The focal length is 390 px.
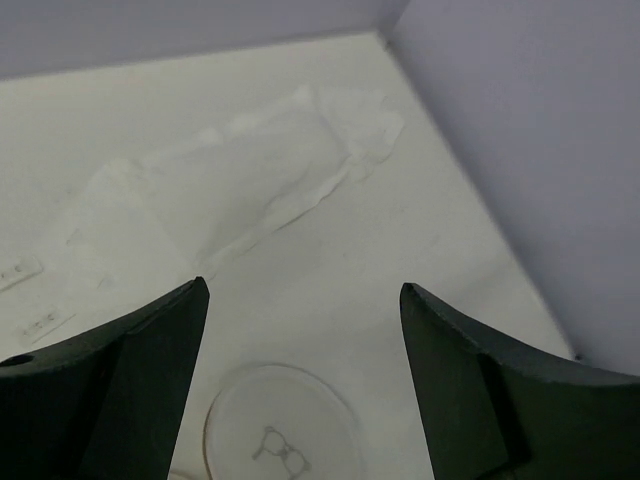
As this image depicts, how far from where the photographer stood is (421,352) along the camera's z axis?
12.1 centimetres

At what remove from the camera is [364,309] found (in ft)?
1.525

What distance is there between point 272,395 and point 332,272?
15.2 centimetres

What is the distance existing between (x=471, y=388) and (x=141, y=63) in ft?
1.671

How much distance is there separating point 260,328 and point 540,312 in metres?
0.413

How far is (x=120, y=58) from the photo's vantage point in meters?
0.454

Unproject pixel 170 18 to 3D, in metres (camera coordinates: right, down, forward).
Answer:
(-0.174, -0.264, 0.456)

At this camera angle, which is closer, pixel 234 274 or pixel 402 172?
pixel 234 274

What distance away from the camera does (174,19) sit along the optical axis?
0.460m

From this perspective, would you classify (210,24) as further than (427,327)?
Yes

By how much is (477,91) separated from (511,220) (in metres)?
0.214

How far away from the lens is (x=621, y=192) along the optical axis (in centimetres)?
49.8

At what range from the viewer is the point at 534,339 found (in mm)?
545

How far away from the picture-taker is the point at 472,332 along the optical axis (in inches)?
3.71

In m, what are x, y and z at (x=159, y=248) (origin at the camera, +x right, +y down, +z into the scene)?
(-0.164, 0.006, 0.402)

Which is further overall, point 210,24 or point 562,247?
point 562,247

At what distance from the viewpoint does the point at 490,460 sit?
73mm

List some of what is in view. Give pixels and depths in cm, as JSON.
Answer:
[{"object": "lid", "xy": [280, 430], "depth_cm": 39.0}]
